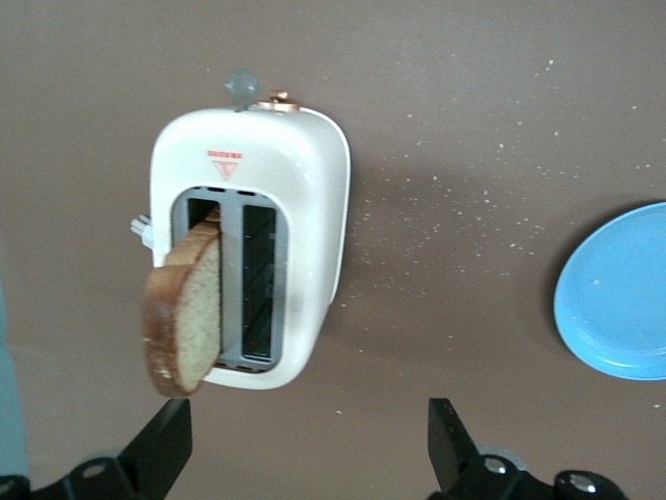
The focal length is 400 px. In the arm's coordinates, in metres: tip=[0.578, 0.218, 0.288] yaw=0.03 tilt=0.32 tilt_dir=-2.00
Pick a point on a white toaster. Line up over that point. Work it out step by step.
White toaster: pixel (303, 208)
Spot straight below the gripper: (365, 213)
Gap right in the image ≈ -0.031 m
Gap up in the image ≈ 0.047 m
Image right, in the arm's axes = (cos(yaw), sin(yaw)) = (cos(0.03), sin(0.03)) = (1.000, 0.030)
Image up, in the arm's axes = (-sin(yaw), cos(yaw)) = (-0.030, 1.000)
Move = gap right × image right + gap up × image up = -0.031 × (1.000, 0.030) + 0.047 × (-0.030, 1.000) = (-0.032, 0.046) m
Target = tip + move = (0.578, 0.218) + (-0.032, 0.046) = (0.546, 0.264) m
Length of the move = √((-0.032)² + 0.046²) = 0.056 m
Lined up already (within 0.02 m)? 0.056 ≥ 0.02, so no
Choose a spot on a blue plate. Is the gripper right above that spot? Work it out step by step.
Blue plate: pixel (619, 297)
Spot straight below the gripper: (365, 213)
Gap right in the image ≈ 0.272 m
Gap up in the image ≈ -0.083 m
Image right, in the arm's axes = (cos(yaw), sin(yaw)) = (cos(0.03), sin(0.03)) = (1.000, 0.030)
Image up, in the arm's axes = (-sin(yaw), cos(yaw)) = (-0.030, 1.000)
Move = gap right × image right + gap up × image up = 0.272 × (1.000, 0.030) + (-0.083) × (-0.030, 1.000) = (0.274, -0.075) m
Target = tip + move = (0.578, 0.218) + (0.274, -0.075) = (0.852, 0.143) m
Length of the move = √(0.274² + (-0.075)²) = 0.284 m
Lined up (within 0.02 m)? 0.284 ≥ 0.02, so no
